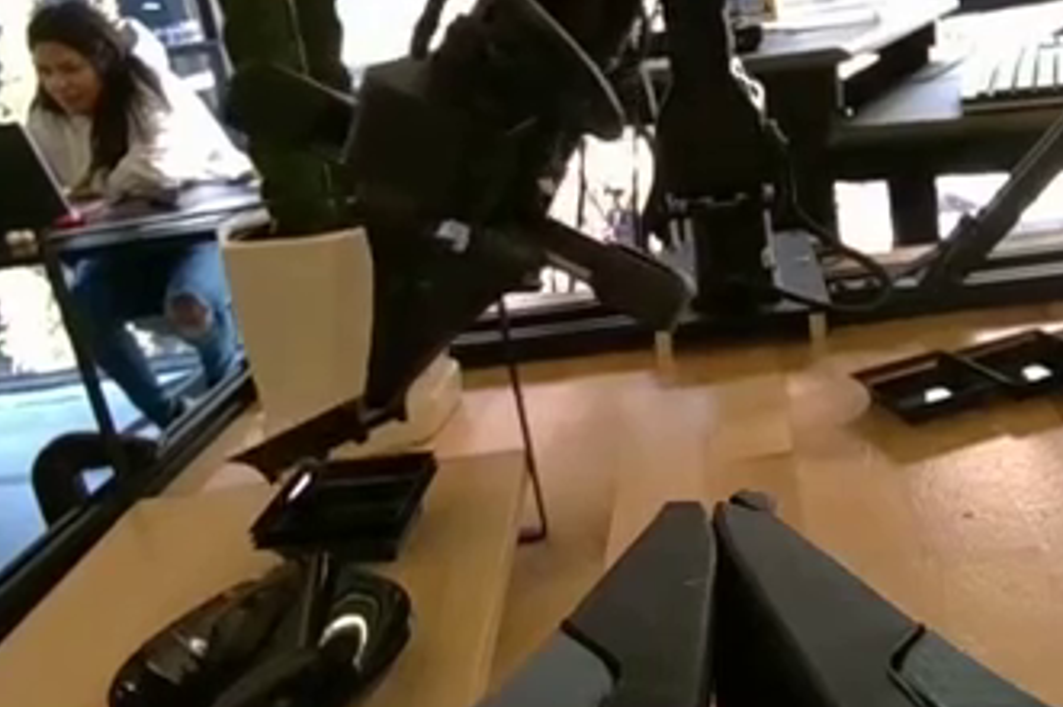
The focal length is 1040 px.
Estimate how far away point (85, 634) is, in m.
0.408
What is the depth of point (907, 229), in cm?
116.8
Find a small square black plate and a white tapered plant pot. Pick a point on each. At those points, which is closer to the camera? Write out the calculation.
Small square black plate: at (342, 512), depth ≈ 43.4 cm
White tapered plant pot: at (300, 277), depth ≈ 59.4 cm
Comparison: 43.4 < 59.4
Answer: small square black plate
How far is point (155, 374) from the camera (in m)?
2.678
